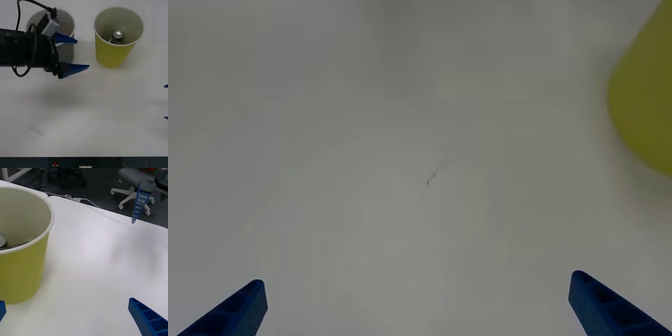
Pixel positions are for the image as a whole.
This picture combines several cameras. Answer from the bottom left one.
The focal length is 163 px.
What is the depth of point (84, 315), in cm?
42.8
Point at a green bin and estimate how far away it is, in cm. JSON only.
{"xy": [11, 270], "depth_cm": 28.9}
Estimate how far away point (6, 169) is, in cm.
205.0
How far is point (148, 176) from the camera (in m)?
2.118
